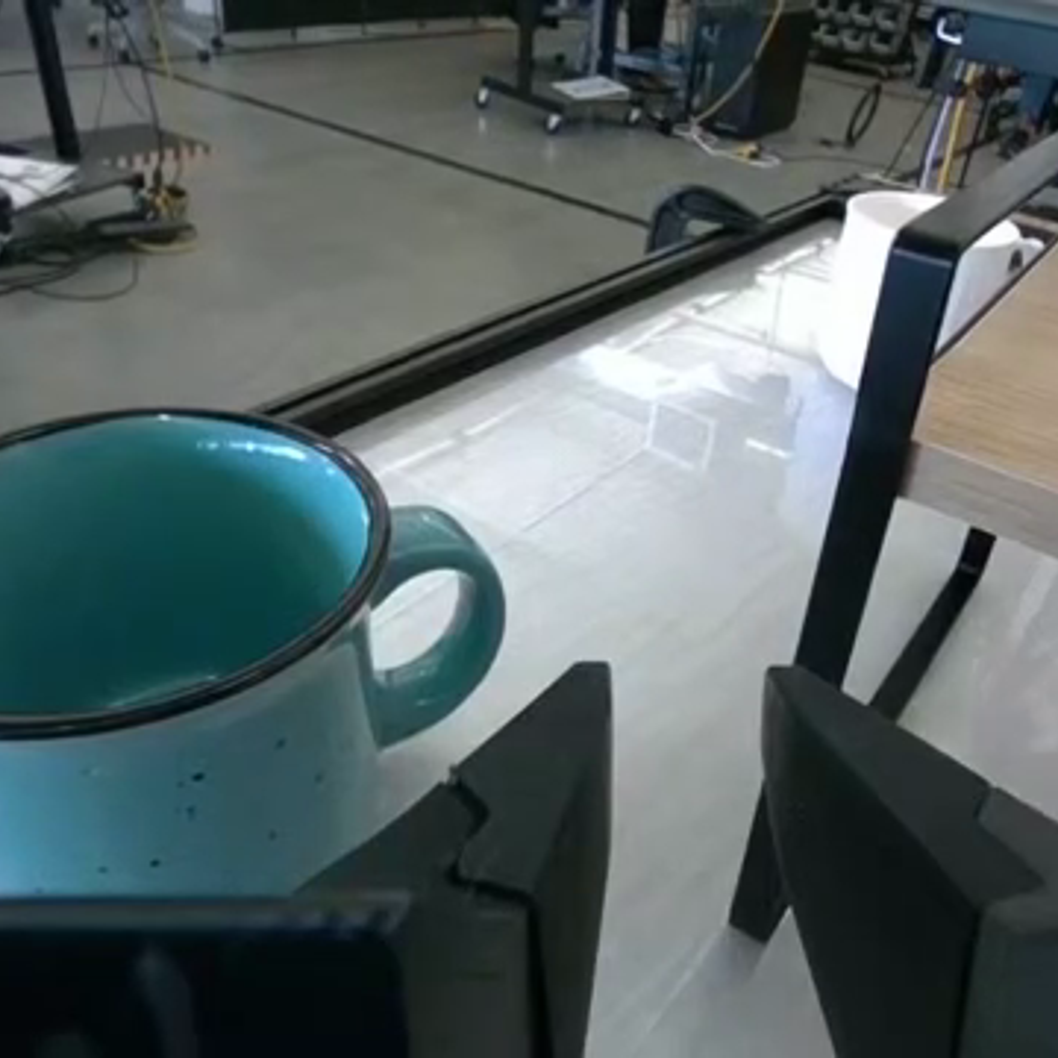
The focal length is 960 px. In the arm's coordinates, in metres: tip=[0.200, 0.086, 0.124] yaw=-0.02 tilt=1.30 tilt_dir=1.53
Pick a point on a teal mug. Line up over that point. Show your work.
Teal mug: pixel (127, 677)
Where the gripper would land: below the picture
Gap right in the picture ≈ -0.131 m
Gap up in the picture ≈ 0.104 m
Picture right, in the arm's axes = (cos(yaw), sin(yaw)) = (cos(-0.02), sin(-0.02)) = (1.000, -0.020)
Picture up, in the arm's axes = (-sin(yaw), cos(yaw)) = (0.020, 1.000)
Move = gap right × picture right + gap up × picture up = -0.131 × (1.000, -0.020) + 0.104 × (0.020, 1.000) = (-0.129, 0.107) m
Goal = tip + move = (0.200, 0.086) + (-0.129, 0.107) = (0.071, 0.193) m
Distance to move = √((-0.129)² + 0.107²) = 0.168 m
Lined up before moving (within 0.02 m)? 0.168 ≥ 0.02, so no
